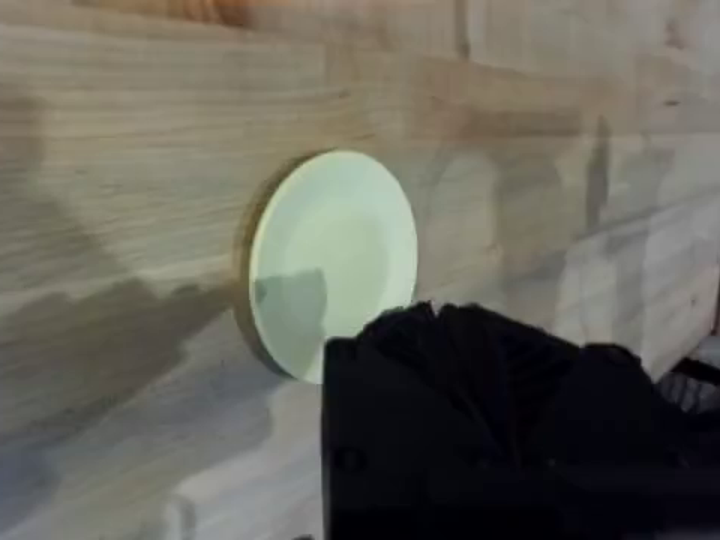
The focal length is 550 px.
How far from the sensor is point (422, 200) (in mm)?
323

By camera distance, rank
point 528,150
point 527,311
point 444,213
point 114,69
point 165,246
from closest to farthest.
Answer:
point 114,69 < point 165,246 < point 444,213 < point 528,150 < point 527,311

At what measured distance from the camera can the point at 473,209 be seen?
36.6cm

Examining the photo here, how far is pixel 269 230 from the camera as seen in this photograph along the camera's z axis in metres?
0.239

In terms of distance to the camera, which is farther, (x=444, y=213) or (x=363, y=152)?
(x=444, y=213)

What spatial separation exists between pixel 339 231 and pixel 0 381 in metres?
0.160

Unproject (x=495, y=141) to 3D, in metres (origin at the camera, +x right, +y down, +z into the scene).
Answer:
(0.090, -0.086, 0.377)

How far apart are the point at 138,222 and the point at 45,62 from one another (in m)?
0.060

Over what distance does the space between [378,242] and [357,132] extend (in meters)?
0.059

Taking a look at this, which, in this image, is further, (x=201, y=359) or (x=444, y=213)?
(x=444, y=213)

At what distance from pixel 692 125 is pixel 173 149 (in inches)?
27.53

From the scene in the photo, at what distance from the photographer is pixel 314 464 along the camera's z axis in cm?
28.1

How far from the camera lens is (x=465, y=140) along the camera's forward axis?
13.75 inches

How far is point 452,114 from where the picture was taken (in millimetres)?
335

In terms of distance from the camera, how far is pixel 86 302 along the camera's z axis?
184 millimetres

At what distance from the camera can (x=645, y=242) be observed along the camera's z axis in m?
0.632

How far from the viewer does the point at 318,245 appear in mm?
264

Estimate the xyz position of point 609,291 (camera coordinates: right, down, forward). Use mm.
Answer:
(247, 22, 569)

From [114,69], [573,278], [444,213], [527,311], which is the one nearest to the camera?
[114,69]

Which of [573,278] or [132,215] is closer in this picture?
[132,215]

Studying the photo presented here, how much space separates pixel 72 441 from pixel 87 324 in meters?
0.042

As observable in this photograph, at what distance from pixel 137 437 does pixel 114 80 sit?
0.132 metres

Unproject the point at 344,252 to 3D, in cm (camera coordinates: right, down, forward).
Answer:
(-0.8, -0.9, 27.9)
